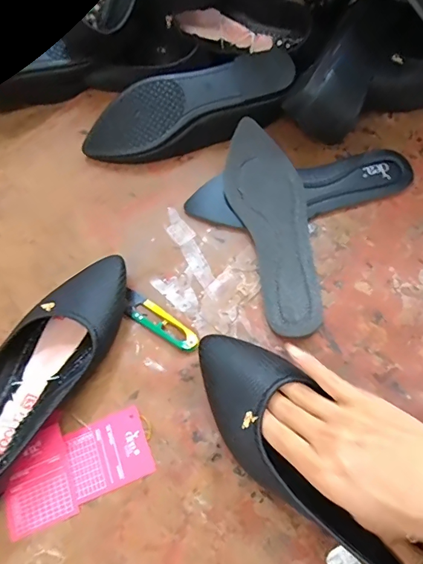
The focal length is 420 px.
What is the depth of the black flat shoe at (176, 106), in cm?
47.6
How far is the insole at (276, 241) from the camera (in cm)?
41.9
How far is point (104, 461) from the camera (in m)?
0.343
